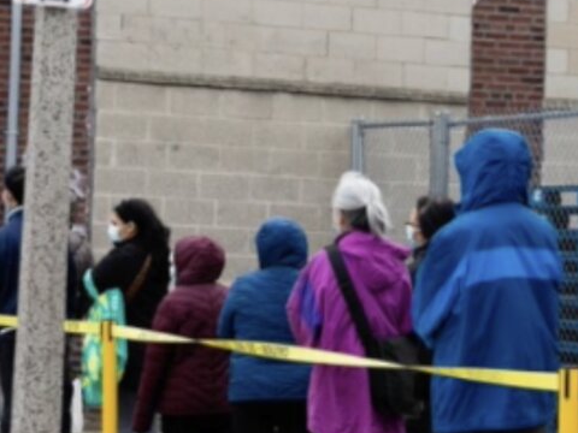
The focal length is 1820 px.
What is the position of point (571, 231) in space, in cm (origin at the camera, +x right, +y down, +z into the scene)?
(192, 10, 1231)

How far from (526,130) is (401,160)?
49.9 inches

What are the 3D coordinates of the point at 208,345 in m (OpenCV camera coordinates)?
(-0.40, 0.65, 9.21)

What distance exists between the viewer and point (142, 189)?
15.4 m

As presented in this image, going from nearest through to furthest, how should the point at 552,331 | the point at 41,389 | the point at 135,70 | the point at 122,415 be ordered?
the point at 552,331 → the point at 41,389 → the point at 122,415 → the point at 135,70

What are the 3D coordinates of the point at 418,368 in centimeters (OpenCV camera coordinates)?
(51, 60, 720)

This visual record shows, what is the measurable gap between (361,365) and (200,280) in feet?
6.68

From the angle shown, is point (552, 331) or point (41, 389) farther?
point (41, 389)

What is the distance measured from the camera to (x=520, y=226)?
7005mm

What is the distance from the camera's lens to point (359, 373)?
784 cm

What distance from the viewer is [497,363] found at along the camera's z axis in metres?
6.89

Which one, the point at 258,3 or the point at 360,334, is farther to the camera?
the point at 258,3

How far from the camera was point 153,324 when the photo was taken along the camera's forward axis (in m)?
9.56

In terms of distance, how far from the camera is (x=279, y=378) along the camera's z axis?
8603mm

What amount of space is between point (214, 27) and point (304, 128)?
1.17 meters

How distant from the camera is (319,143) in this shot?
15993 millimetres

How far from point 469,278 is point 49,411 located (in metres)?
2.63

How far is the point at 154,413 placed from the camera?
9384mm

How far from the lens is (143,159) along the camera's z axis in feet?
50.5

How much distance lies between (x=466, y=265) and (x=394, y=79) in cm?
944

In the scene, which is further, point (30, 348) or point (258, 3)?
point (258, 3)

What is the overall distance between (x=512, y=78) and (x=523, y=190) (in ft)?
32.0

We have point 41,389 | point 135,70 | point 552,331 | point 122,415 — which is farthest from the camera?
point 135,70
